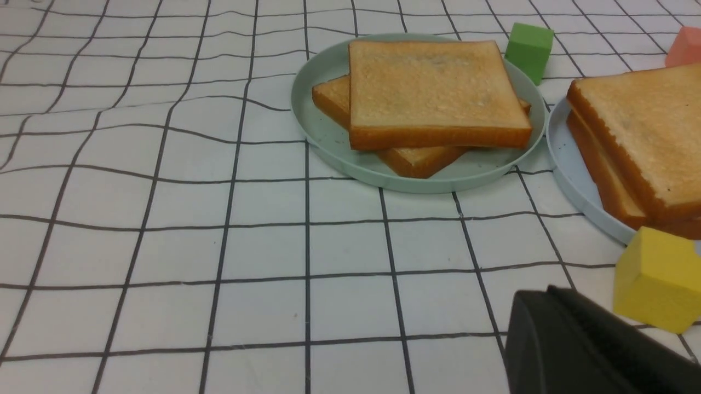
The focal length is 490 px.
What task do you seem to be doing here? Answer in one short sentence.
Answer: I seem to be handling or arranging items on a table set with plates of bread, though the exact task isn't clear.
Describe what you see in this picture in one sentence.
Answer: Slices of bread or toast sit on a pale green plate and a pale blue plate on a white surface with a dark grid, with green, yellow and reddish blocks nearby and a dark object at the lower right edge.
Depth reading at pixel (548, 85)? Roughly is fine. Don't use digits.
Answer: forty-two centimetres
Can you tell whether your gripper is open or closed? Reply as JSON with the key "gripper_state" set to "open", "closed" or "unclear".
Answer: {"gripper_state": "unclear"}
the depth at the yellow cube seen at (657, 279)? Roughly is fine. Don't use digits.
Answer: twenty-four centimetres
